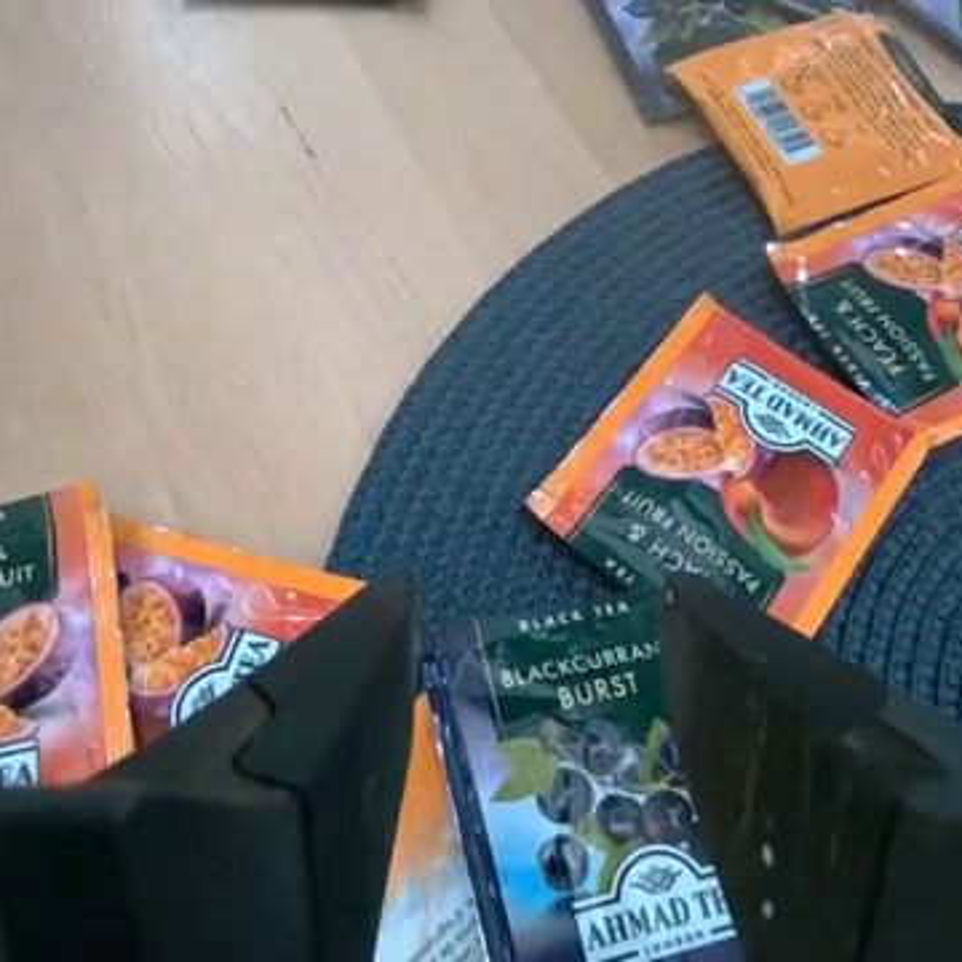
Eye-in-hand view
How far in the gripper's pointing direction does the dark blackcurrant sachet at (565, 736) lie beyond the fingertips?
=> 1.6 in ahead.
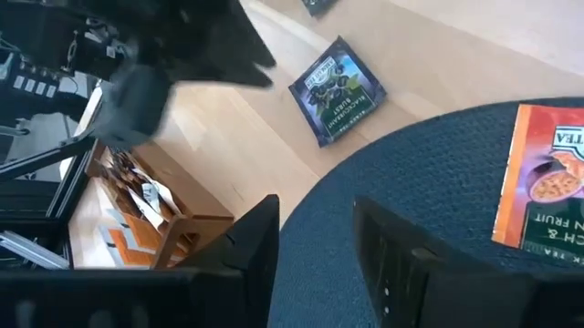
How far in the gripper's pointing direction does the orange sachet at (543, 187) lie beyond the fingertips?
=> 1.6 in ahead.
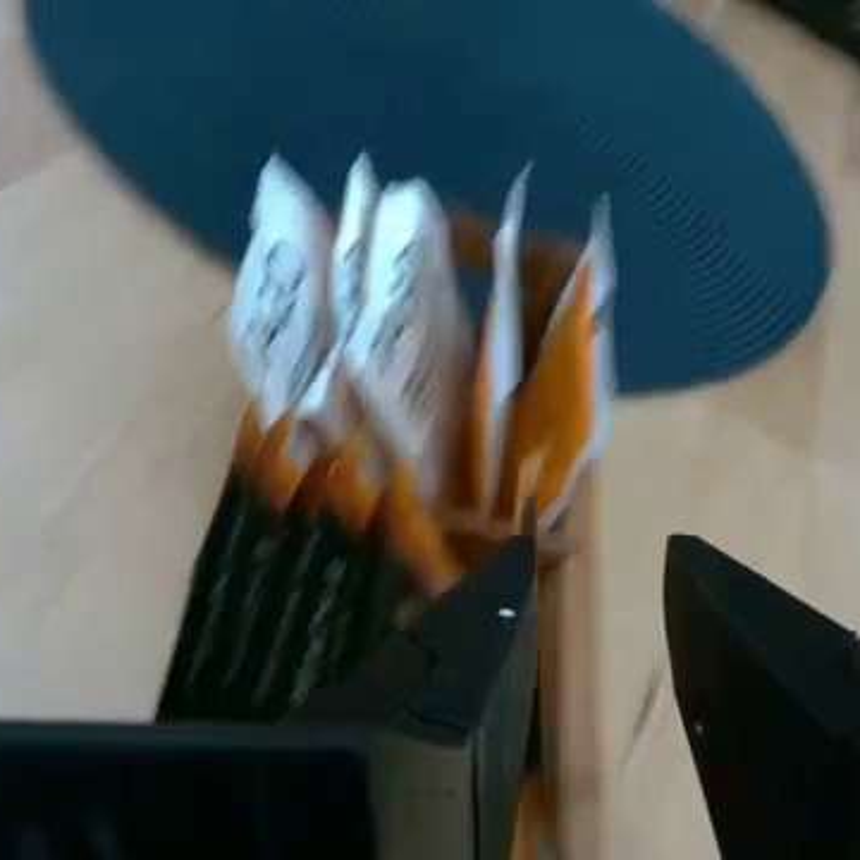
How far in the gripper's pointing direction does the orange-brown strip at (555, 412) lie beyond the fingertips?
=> 2.2 in ahead.
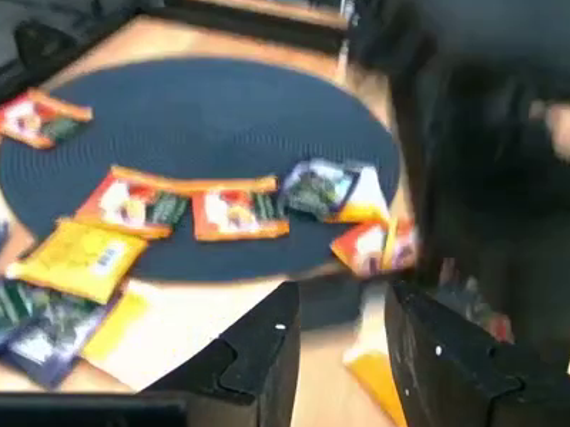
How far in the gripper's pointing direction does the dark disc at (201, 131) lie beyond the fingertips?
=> 15.0 in ahead.
